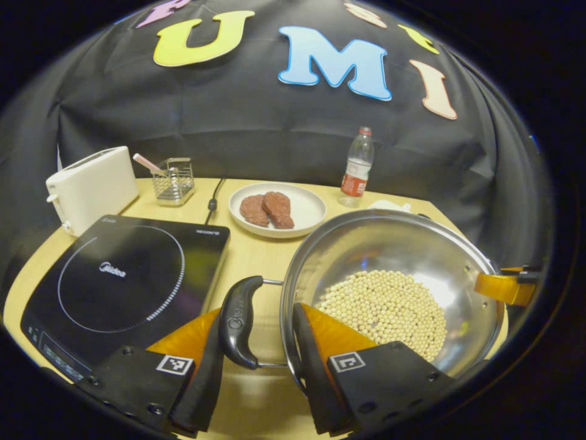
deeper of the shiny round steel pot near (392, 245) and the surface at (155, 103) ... surface at (155, 103)
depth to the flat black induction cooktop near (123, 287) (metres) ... 0.147
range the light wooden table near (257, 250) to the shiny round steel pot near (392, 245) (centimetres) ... 21.3
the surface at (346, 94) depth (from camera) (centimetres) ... 43.5
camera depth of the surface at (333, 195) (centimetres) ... 54.1
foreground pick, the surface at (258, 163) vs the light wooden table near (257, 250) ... light wooden table near (257, 250)
